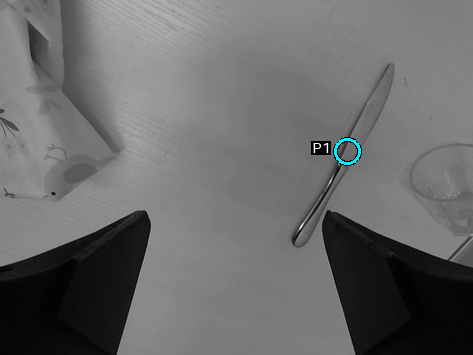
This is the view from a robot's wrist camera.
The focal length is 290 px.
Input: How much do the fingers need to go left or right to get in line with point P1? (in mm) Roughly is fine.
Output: 104 mm to the right
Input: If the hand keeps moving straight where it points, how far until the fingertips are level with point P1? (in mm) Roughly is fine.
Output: 110 mm
